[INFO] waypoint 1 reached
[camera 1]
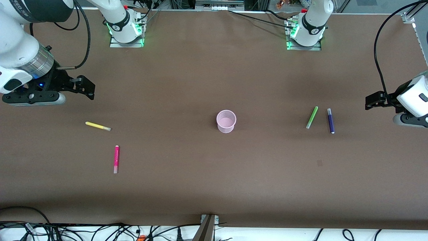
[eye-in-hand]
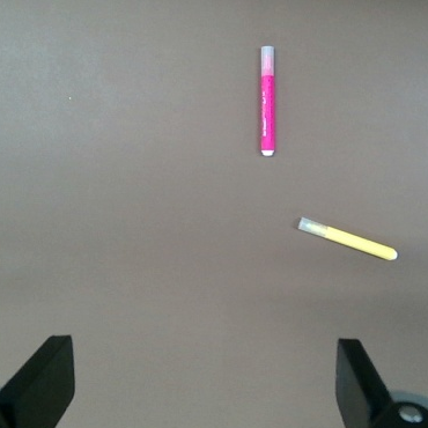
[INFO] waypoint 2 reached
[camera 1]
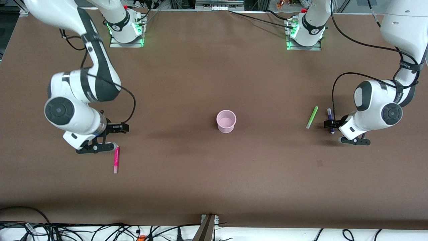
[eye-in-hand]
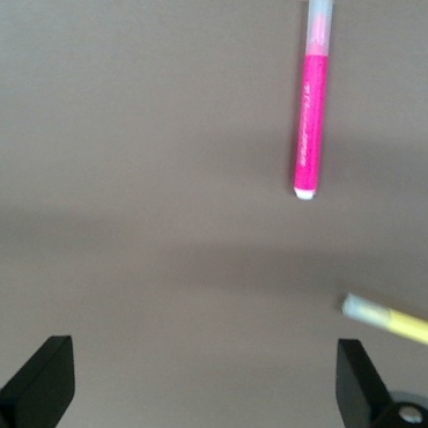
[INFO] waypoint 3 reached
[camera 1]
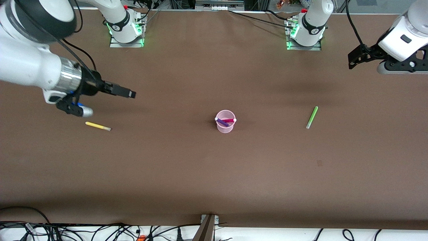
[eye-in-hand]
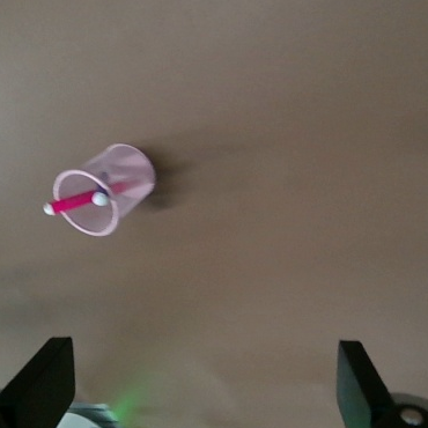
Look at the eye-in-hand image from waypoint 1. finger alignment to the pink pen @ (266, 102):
5 cm to the right, then 12 cm up
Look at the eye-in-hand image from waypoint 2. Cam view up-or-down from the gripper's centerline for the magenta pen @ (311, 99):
up
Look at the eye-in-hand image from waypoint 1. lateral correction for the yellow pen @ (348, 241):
15 cm to the right
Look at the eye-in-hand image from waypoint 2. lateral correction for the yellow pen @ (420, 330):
right
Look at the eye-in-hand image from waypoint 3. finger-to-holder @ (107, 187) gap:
39 cm
